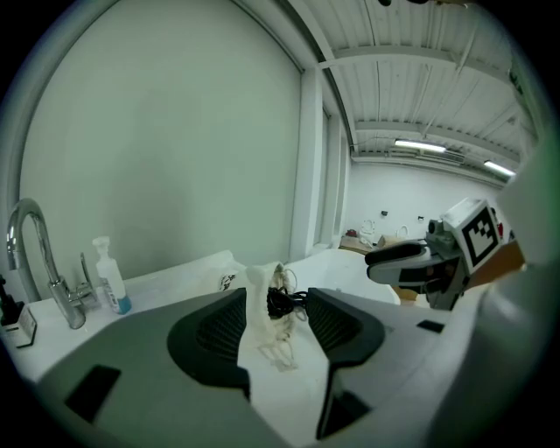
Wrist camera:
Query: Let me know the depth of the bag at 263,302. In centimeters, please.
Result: 20.3cm.
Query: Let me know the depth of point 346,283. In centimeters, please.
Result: 140.1cm.
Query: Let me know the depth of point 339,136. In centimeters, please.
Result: 188.1cm.
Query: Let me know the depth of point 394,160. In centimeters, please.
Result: 296.2cm.
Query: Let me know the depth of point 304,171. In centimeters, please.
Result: 118.6cm.
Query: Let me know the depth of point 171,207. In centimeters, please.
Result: 42.3cm.
